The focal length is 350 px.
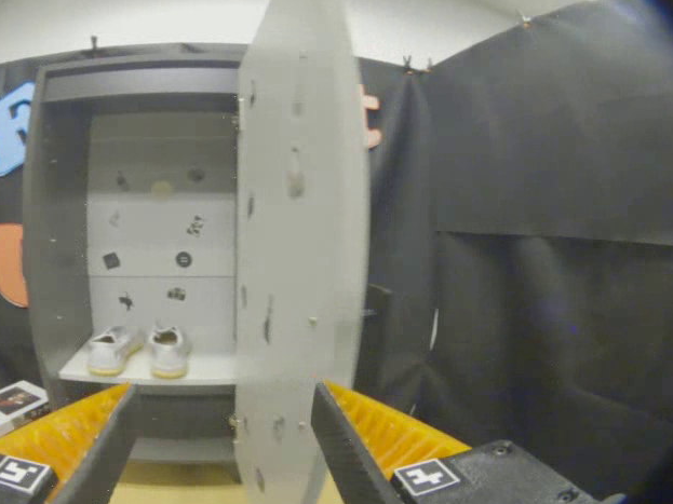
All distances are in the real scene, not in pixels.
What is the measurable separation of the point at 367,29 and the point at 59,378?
5.505 feet

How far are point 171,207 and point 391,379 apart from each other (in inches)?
42.30

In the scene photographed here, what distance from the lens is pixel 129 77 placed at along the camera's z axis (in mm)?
439

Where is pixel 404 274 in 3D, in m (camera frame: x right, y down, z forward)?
(0.252, 0.091, 1.277)

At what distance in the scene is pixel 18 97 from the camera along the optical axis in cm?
72.8

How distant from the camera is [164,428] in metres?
0.604

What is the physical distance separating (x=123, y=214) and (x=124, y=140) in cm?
21.3

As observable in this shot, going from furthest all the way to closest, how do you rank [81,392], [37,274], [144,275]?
[144,275] → [81,392] → [37,274]

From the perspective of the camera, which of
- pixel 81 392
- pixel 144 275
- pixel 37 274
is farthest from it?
pixel 144 275

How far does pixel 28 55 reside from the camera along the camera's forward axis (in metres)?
0.753

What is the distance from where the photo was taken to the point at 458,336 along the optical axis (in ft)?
4.078

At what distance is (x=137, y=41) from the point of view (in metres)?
0.925

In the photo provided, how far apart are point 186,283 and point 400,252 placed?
30.14 inches

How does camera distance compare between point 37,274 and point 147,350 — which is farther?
point 147,350

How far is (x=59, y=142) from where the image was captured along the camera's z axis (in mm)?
484

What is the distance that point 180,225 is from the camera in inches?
30.19

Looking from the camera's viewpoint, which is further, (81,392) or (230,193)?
(230,193)

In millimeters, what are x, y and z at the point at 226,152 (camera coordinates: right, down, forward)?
(-255, -281, 802)

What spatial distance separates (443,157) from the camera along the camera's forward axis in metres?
1.263

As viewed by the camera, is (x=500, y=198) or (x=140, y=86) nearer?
(x=140, y=86)

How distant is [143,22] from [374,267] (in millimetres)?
1371

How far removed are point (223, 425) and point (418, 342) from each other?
86.2 cm

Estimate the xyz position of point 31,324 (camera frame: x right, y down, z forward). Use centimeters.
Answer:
(-46.6, 13.4, 39.2)
